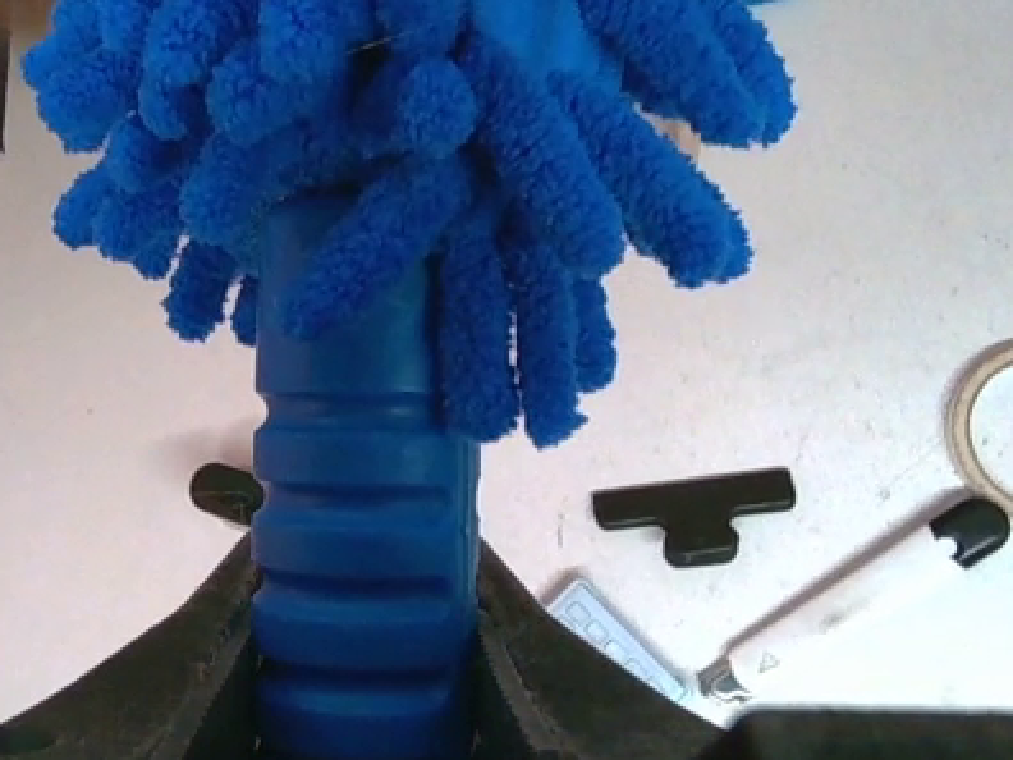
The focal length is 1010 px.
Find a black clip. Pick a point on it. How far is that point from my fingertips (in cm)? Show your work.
Where the fingertips would meet: pixel (361, 549), depth ≈ 14.9 cm
Black clip: pixel (694, 513), depth ≈ 51.7 cm
Forward = object depth - fingertip depth = 51.7 - 14.9 = 36.8 cm
Right of the fingertips ≈ 16.7 cm
Down from the fingertips ≈ 2.6 cm
Distance = sqrt(forward^2 + right^2 + down^2) = sqrt(36.8^2 + 16.7^2 + 2.6^2) = 40.5 cm
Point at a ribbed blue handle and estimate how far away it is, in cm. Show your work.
Position in the image: (364, 525)
Edge pixels: (254, 621), (474, 621)
Apparent size = 474 - 254 = 220 px
Actual size ≈ 2.3 cm
Distance = focal length * actual size / apparent size = 1010 * 2.3 / 220 = 10.6 cm
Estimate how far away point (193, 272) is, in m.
0.115
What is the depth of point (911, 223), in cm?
53.0
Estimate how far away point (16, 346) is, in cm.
65.3
